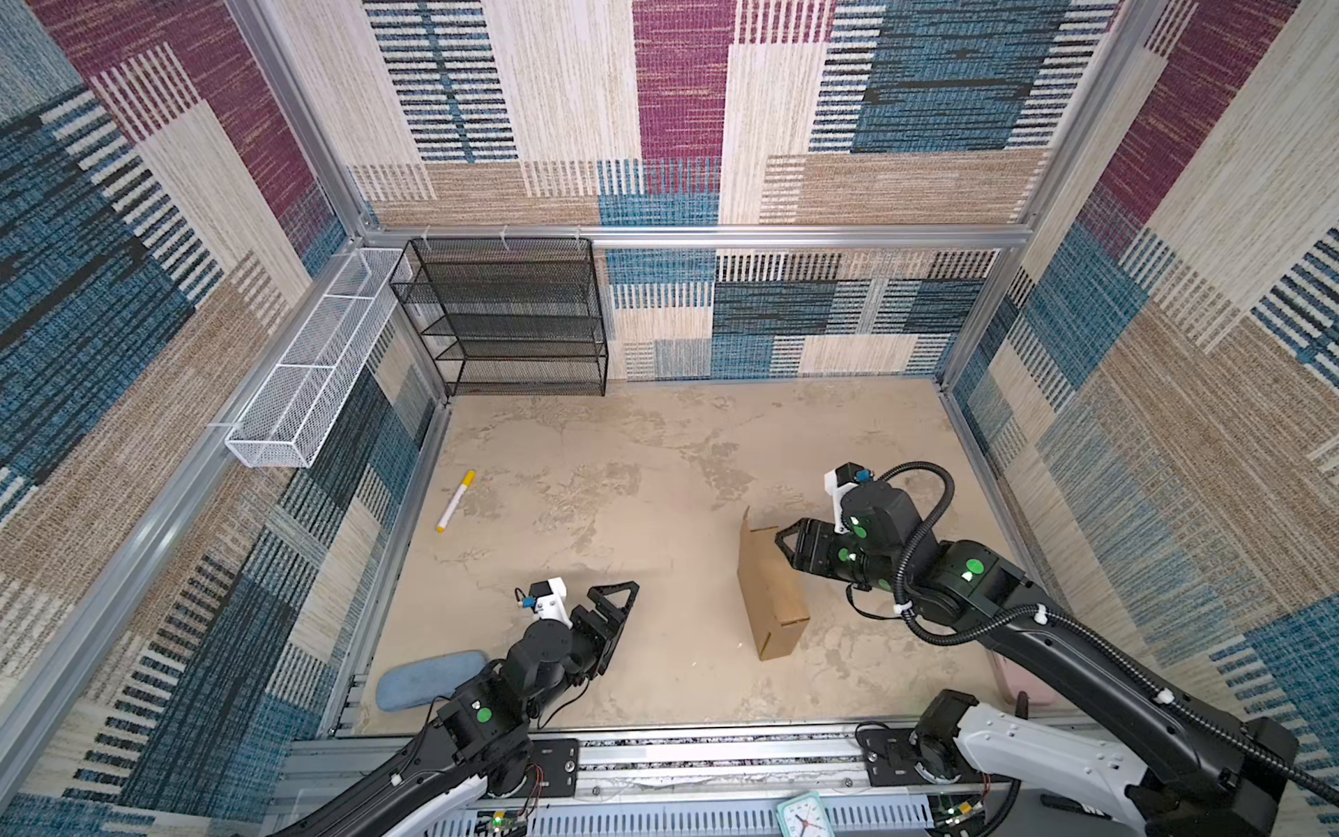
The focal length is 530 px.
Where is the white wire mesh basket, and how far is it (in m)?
(291, 416), 0.718 m
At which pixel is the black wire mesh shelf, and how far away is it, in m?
(501, 315), 1.126 m
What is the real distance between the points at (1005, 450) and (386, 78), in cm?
127.1
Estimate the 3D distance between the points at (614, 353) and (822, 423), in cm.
49.4
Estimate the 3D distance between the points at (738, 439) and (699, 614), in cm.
39.0
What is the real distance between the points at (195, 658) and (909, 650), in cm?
97.3
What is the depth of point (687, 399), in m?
1.217
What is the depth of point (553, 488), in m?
1.061
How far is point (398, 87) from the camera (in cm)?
78.5
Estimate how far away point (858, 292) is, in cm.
111.7
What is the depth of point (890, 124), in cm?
85.1
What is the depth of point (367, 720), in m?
0.790
